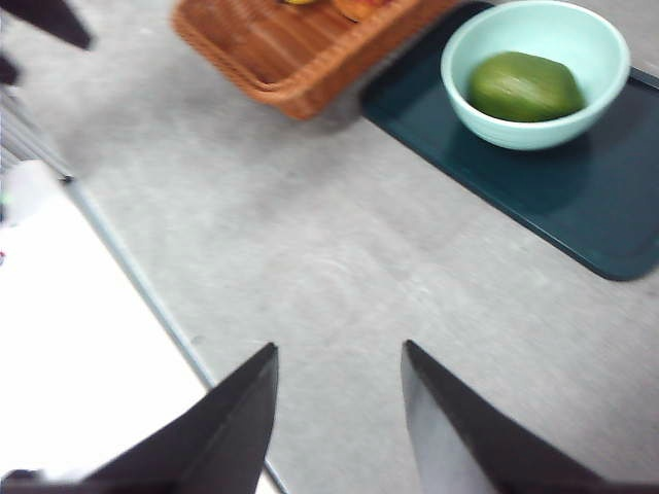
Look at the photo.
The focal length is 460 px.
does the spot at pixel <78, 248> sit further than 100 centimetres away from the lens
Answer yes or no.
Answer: No
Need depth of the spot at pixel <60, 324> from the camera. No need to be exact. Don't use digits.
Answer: Thirty-nine centimetres
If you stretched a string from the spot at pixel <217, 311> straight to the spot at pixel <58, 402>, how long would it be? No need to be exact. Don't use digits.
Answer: Fourteen centimetres
